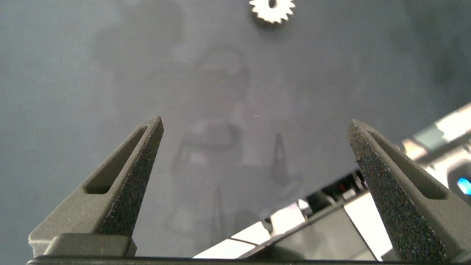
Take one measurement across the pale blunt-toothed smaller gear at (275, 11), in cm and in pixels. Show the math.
Physical size ≈ 4.2 cm
Endpoints: (254, 11), (292, 11)
Size in the image = 292 − 254 = 38 px
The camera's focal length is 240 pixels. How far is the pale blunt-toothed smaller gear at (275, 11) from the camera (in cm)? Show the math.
Depth = focal length × physical size ÷ size in the image = 240 × 4.2 ÷ 38 = 26.5 cm
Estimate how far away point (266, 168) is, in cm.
28.5
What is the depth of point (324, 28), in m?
0.286
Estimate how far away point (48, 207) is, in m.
0.258
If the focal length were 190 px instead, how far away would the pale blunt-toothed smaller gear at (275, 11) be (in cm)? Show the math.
Depth = focal length × physical size ÷ size in the image = 190 × 4.2 ÷ 38 = 21.0 cm
